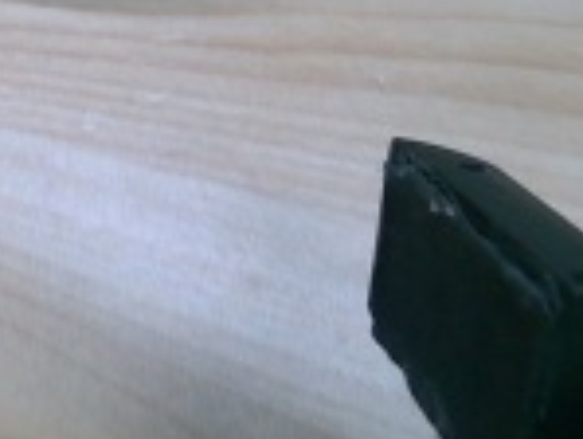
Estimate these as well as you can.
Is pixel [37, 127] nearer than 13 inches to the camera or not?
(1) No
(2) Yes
(2) Yes
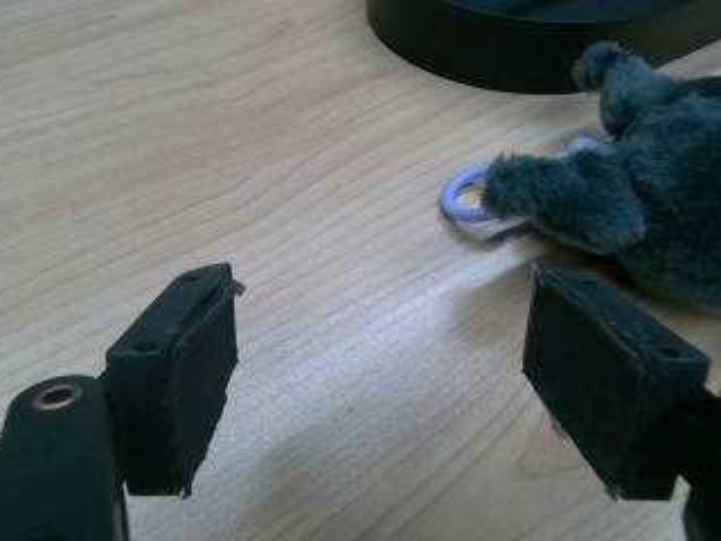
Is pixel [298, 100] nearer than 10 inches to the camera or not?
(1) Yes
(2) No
(1) Yes
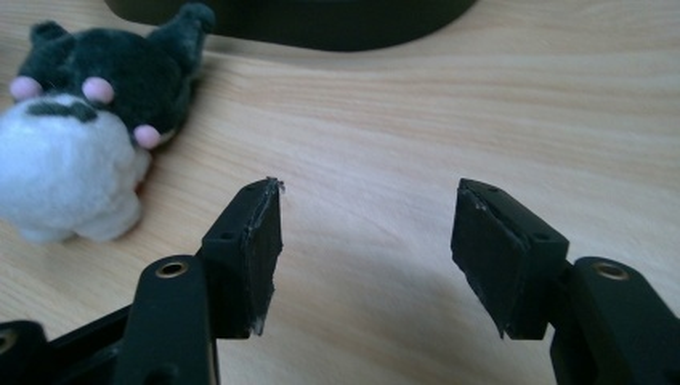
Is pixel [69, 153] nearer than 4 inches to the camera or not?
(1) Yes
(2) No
(2) No
